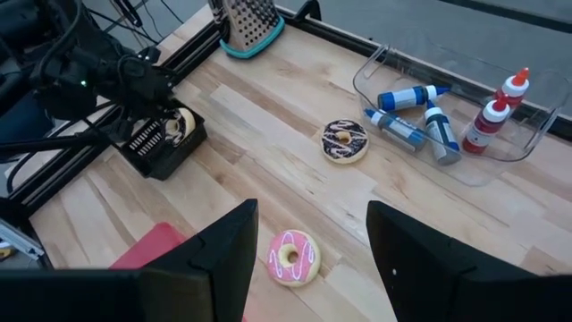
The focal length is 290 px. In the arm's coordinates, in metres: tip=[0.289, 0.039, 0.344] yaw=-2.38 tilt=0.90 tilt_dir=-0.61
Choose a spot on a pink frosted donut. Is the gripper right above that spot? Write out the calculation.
Pink frosted donut: at (295, 274)
Spot straight below the gripper: (356, 297)
Gap right in the image ~ -0.081 m
Gap up in the image ~ 0.031 m
Image right, in the arm's axes = (cos(yaw), sin(yaw)) = (cos(-2.38), sin(-2.38)) = (-0.724, -0.690)
Image up, in the arm's axes = (-sin(yaw), cos(yaw)) = (0.690, -0.724)
Move = gap right * image right + gap up * image up = -0.081 * (-0.724, -0.690) + 0.031 * (0.690, -0.724) = (0.080, 0.033) m
Goal = tip + move = (0.289, 0.039) + (0.080, 0.033) = (0.369, 0.072) m
Distance to move = sqrt(0.080**2 + 0.033**2) = 0.087 m
Lined up (within 0.02 m)? 0.087 >= 0.02, so no
